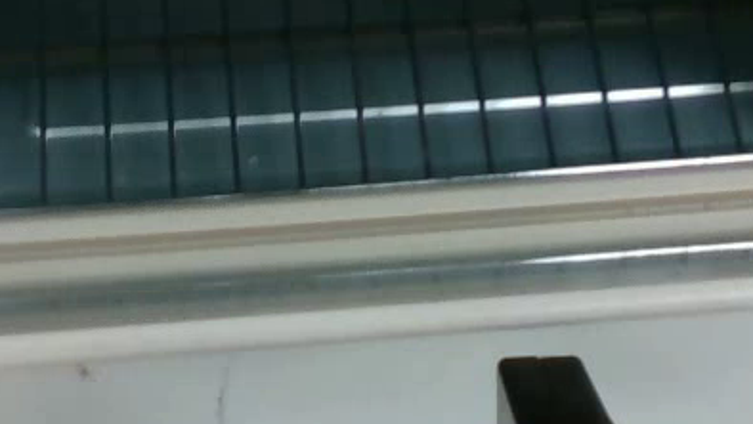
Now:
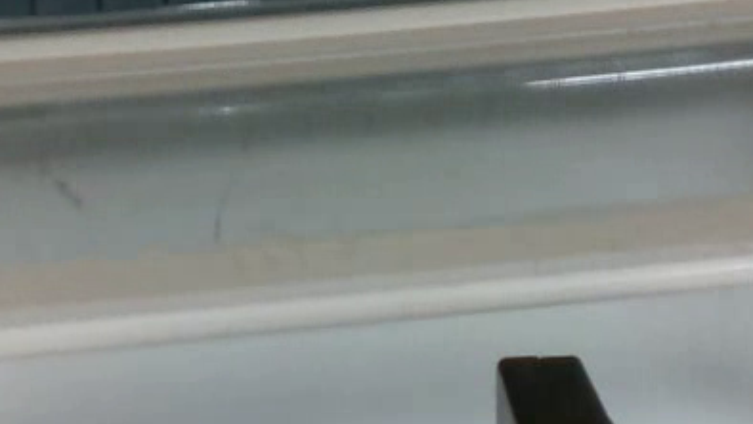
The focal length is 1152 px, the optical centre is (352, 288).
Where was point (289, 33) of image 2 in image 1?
[295, 220]
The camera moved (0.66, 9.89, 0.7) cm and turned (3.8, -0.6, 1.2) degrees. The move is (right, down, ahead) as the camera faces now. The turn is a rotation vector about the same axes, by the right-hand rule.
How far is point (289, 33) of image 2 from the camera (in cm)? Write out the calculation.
Match in image 1: (295, 220)
Lens distortion: small
Corrected for the turn = (295, 220) rotated by (-3.8, 0.6, -1.2) degrees = (307, 298)
Disparity in y = 298 - 33 = 265 px
Pixels from centre = 298 - 288 = 10 px
Depth = (focal length · move down - pixels from centre · move ahead) / disparity = (1152 · 9.89 - 10 · 0.7) / 265 = (11393.28 - 7) / 265 = 11386.28 / 265 = 43.0 cm
